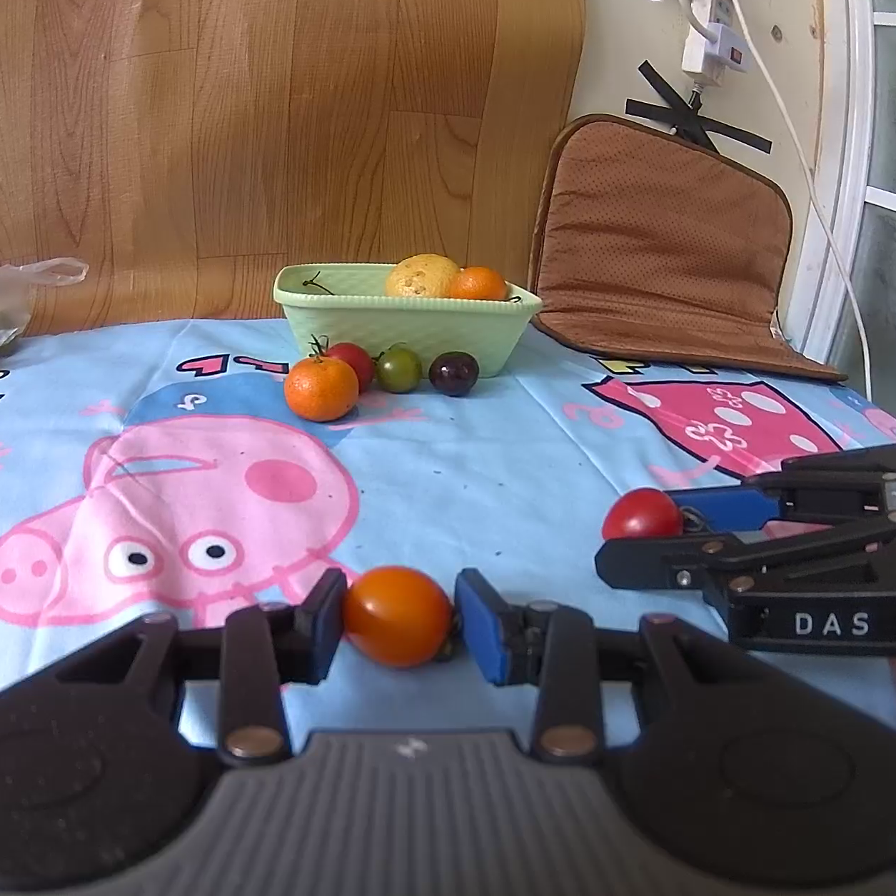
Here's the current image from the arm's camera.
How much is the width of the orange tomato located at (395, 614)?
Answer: ~3 cm.
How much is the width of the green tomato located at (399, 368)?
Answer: ~3 cm.
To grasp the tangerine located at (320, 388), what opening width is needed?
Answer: ~4 cm.
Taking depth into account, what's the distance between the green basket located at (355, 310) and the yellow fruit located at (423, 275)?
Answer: ~13 cm.
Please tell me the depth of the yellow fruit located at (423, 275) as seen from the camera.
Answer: ~40 cm.
